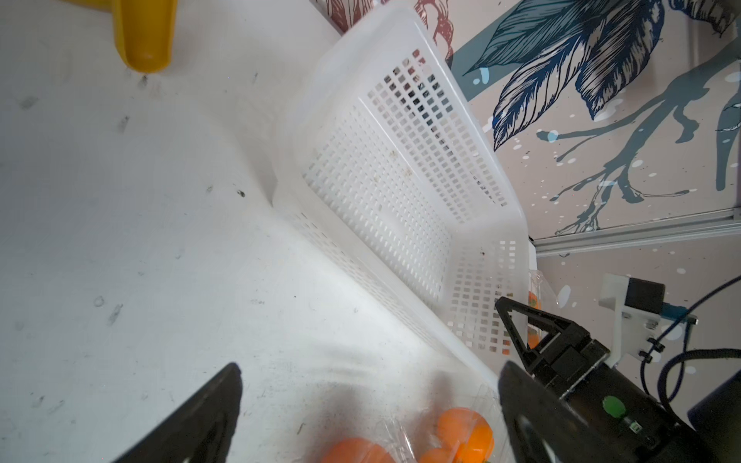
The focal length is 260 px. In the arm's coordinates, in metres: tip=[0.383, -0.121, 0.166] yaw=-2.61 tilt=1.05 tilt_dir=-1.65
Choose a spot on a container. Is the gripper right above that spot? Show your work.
Container: pixel (395, 188)
Spot straight below the gripper: (229, 345)
Offset right in the picture ≈ 0.182 m
Offset up in the picture ≈ 0.177 m
Picture right, in the arm's axes = (cos(yaw), sin(yaw)) = (cos(-2.61), sin(-2.61)) = (-0.862, -0.507)
Picture up, in the arm's axes = (-sin(yaw), cos(yaw)) = (0.507, -0.862)
Move = offset right × picture right + offset up × picture up = 0.182 × (-0.862, -0.507) + 0.177 × (0.507, -0.862) = (-0.067, -0.245) m
Target = tip + move = (0.383, -0.121) + (-0.067, -0.245) = (0.316, -0.366) m
Distance to move = √((-0.067)² + (-0.245)²) = 0.254 m
Lined up (within 0.02 m)? 0.254 ≥ 0.02, so no
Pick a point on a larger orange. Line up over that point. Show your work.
Larger orange: pixel (464, 430)
Spot straight below the gripper: (229, 345)
Offset right in the picture ≈ 0.243 m
Offset up in the picture ≈ -0.094 m
Picture right, in the arm's axes = (cos(yaw), sin(yaw)) = (cos(-2.61), sin(-2.61)) = (-0.862, -0.507)
Picture up, in the arm's axes = (-sin(yaw), cos(yaw)) = (0.507, -0.862)
Move = offset right × picture right + offset up × picture up = 0.243 × (-0.862, -0.507) + (-0.094) × (0.507, -0.862) = (-0.257, -0.042) m
Target = tip + move = (0.383, -0.121) + (-0.257, -0.042) = (0.126, -0.163) m
Distance to move = √((-0.257)² + (-0.042)²) = 0.260 m
Already lined up (within 0.02 m)? 0.260 ≥ 0.02, so no
